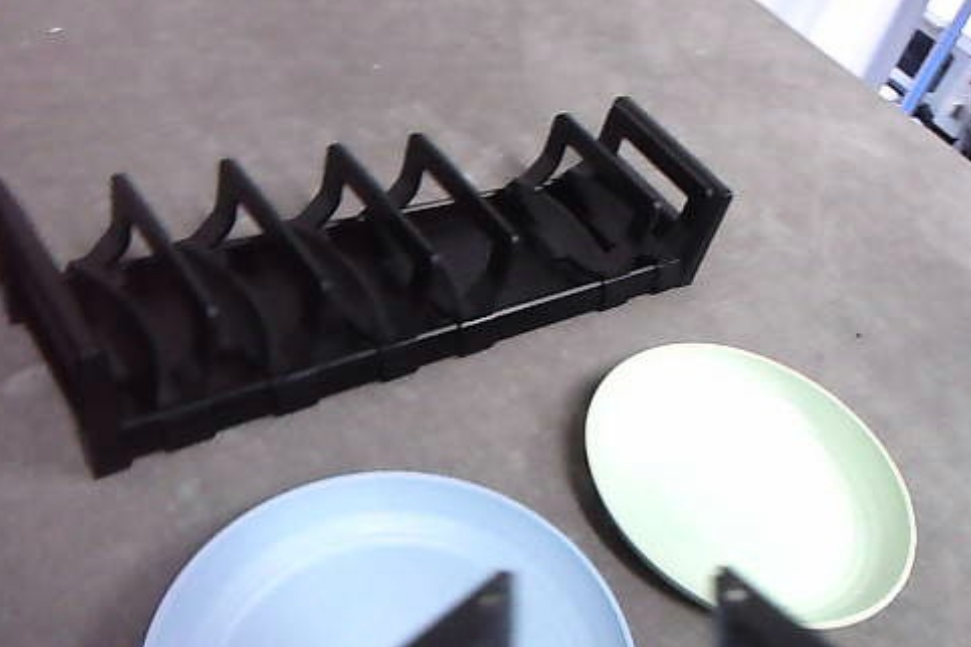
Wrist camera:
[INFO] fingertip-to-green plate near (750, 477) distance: 43 centimeters
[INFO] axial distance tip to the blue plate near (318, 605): 24 centimeters
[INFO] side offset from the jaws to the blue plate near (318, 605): 13 centimeters to the left
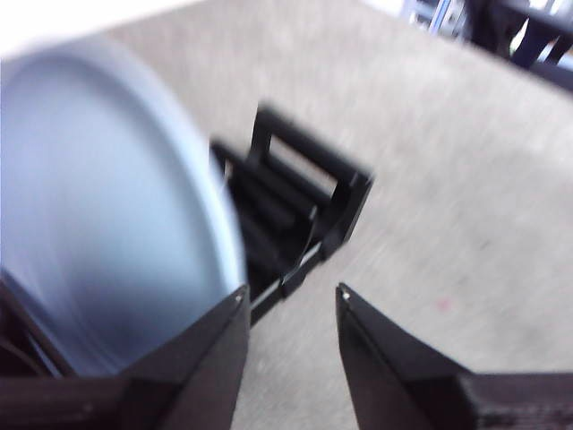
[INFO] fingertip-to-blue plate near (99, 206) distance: 14 centimeters
